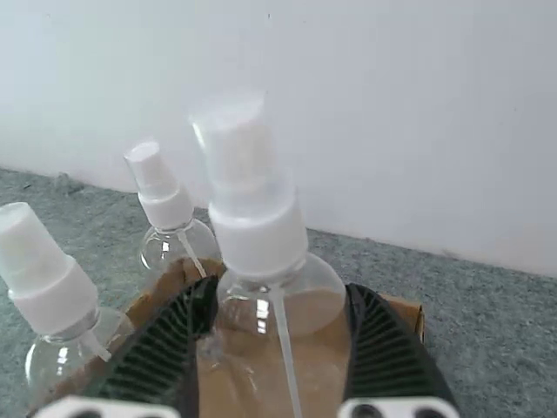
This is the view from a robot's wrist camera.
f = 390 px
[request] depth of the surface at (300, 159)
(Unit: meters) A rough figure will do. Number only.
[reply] 0.36
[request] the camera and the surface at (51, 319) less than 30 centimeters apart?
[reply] yes
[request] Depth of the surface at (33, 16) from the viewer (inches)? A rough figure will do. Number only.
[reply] 15
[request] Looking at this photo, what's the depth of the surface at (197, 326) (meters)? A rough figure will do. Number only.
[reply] 0.10
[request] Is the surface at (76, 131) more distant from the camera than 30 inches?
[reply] no
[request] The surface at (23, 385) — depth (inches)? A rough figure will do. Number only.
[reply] 9
